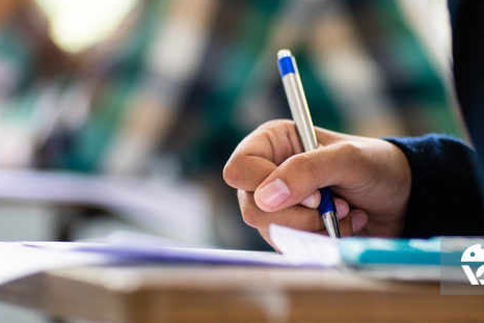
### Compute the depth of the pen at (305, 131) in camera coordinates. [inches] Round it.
27 in.

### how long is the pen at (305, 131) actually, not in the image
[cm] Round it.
Maybe 13 cm.

